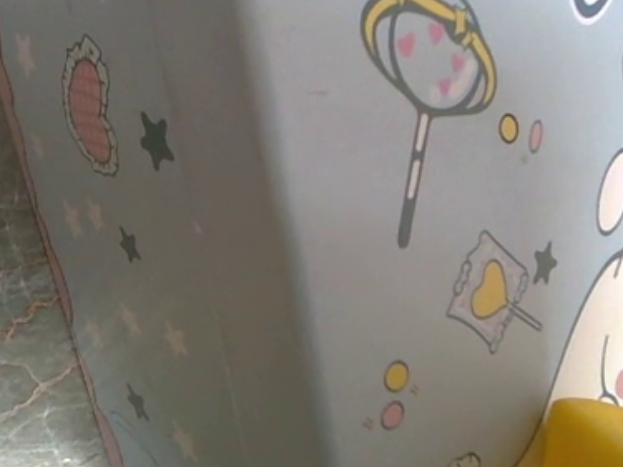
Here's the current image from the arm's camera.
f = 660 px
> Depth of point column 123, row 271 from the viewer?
~3in
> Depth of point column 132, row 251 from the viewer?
~3in
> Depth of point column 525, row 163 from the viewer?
~3in
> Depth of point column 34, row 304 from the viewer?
~5in
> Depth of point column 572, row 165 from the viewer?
~3in
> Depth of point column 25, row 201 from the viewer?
~4in
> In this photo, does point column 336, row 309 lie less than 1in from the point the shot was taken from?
no
